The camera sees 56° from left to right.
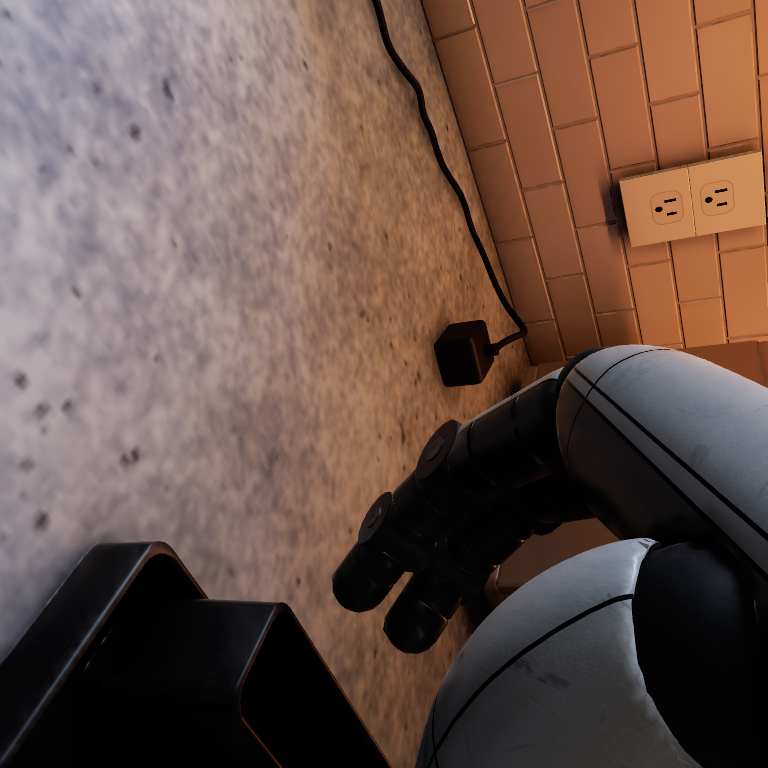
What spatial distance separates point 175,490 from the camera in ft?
0.95

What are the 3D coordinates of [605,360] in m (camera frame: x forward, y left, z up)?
(0.154, -0.048, 0.005)

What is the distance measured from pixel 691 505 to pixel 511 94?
60.5 centimetres

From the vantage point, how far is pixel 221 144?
1.114 ft

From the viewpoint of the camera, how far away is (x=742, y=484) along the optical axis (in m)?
0.10

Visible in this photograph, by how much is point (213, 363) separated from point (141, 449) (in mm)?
58

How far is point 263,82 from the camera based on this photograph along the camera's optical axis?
0.38m

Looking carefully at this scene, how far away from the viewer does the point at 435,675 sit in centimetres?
50.4

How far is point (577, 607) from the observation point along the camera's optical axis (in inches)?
3.96

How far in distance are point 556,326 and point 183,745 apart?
64.0 centimetres

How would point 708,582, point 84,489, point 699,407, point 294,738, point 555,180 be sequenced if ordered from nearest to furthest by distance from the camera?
point 708,582, point 699,407, point 84,489, point 294,738, point 555,180

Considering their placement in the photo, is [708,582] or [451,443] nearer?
[708,582]

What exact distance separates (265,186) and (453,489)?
0.22 m

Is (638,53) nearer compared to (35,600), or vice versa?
(35,600)

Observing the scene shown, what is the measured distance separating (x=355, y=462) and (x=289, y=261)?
126mm

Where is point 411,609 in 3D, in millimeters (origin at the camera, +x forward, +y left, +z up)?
(245, -9, -77)

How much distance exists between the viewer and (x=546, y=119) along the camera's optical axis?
2.116 ft

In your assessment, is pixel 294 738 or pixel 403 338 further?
pixel 403 338

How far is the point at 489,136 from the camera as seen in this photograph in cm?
66.9

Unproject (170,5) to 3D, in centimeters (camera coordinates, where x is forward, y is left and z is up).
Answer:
(31.6, 9.4, 16.7)

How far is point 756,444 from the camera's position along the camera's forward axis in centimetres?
10.4

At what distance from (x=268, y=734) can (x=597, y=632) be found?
0.24m

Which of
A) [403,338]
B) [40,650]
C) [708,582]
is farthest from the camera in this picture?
[403,338]
